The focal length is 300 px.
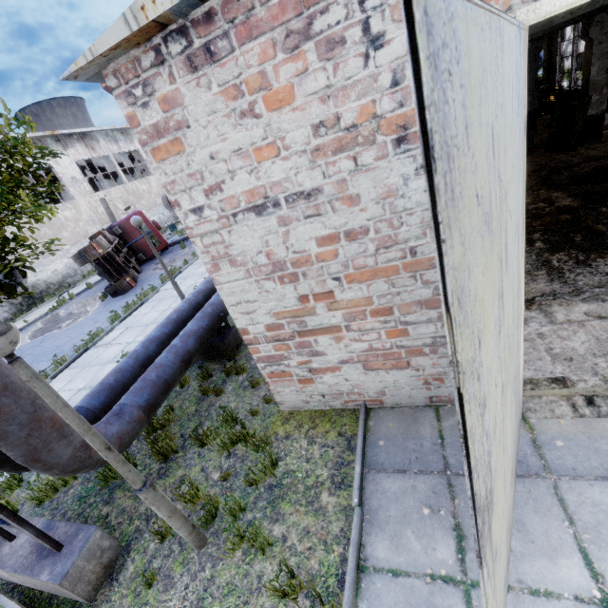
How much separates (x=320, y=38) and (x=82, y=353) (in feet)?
38.8

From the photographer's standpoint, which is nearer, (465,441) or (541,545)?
(465,441)

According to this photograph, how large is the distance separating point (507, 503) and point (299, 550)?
92.8 inches

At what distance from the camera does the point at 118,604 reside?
11.6ft

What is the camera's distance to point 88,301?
16891 mm

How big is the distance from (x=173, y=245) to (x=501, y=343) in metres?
24.7

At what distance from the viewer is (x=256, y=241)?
3613 millimetres

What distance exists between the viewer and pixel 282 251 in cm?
360

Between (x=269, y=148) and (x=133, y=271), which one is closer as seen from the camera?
(x=269, y=148)

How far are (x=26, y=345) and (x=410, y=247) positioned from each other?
17396 millimetres

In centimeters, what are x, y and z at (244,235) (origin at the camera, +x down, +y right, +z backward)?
(-82, -70, -360)

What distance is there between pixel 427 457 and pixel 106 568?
4281mm

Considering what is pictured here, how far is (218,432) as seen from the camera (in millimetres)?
5133

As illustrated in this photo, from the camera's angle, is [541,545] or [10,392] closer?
[541,545]

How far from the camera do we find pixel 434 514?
328cm

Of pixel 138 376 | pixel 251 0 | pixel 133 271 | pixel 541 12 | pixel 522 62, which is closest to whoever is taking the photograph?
pixel 522 62

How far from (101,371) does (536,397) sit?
1021 centimetres

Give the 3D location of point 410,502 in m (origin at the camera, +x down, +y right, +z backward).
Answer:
(2.25, 1.21, -3.45)

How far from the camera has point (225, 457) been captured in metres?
4.83

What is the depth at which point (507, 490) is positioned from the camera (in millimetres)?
2139

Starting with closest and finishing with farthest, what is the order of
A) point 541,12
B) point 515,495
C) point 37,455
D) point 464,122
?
point 464,122, point 541,12, point 515,495, point 37,455

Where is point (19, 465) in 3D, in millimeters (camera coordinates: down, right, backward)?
(2210, -3883, -4148)

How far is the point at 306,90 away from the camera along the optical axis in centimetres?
269
